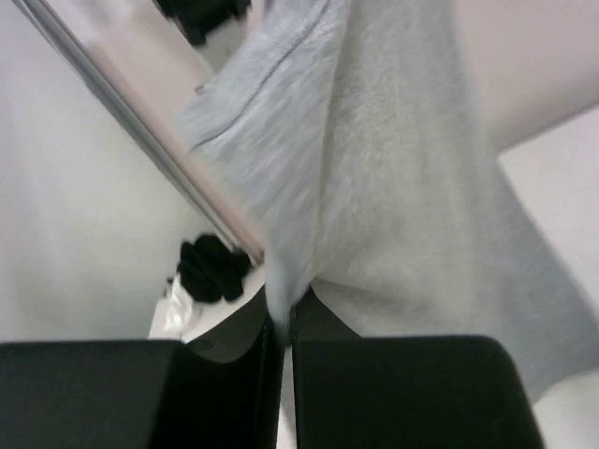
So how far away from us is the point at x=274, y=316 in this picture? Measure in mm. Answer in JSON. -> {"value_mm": 99}
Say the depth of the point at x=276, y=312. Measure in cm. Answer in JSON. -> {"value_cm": 10.1}
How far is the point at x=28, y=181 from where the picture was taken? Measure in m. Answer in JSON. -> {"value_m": 0.749}
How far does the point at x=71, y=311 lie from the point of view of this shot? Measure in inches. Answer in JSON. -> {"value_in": 39.2}
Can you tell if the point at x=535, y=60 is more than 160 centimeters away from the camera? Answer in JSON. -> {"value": false}
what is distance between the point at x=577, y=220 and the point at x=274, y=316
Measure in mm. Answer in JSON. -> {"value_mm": 640}
